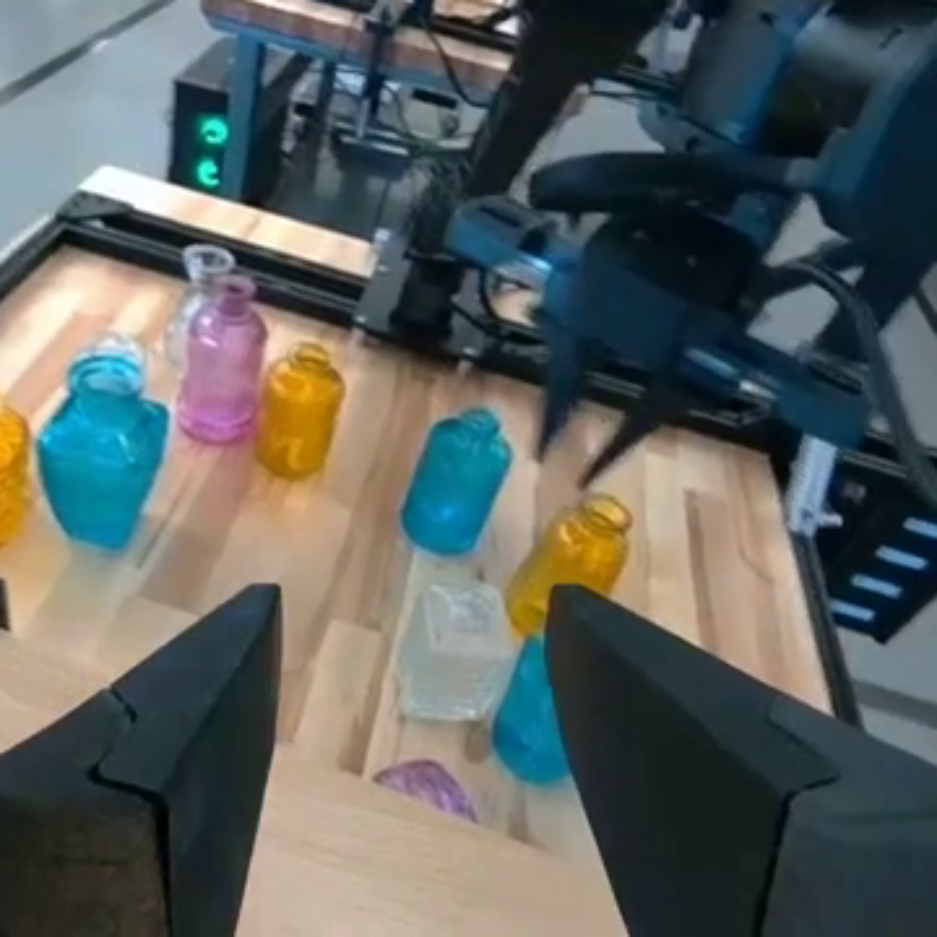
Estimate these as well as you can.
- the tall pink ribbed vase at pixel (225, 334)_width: 5.5 cm.
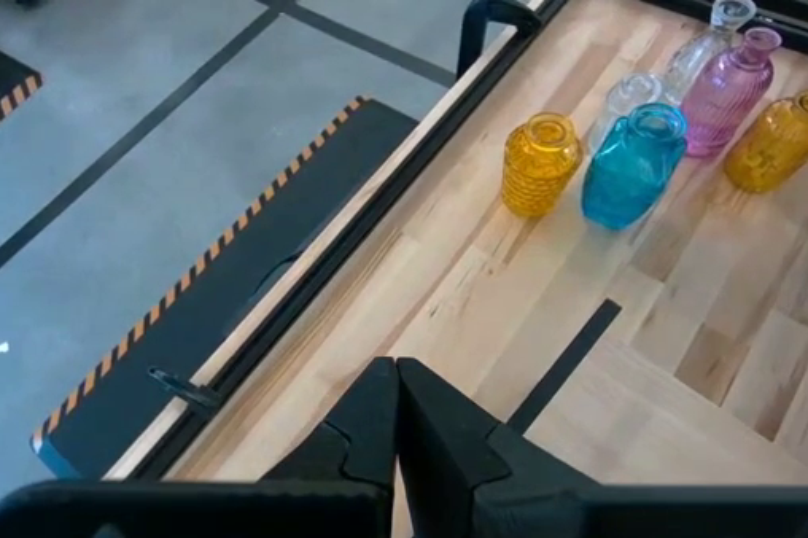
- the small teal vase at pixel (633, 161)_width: 6.4 cm.
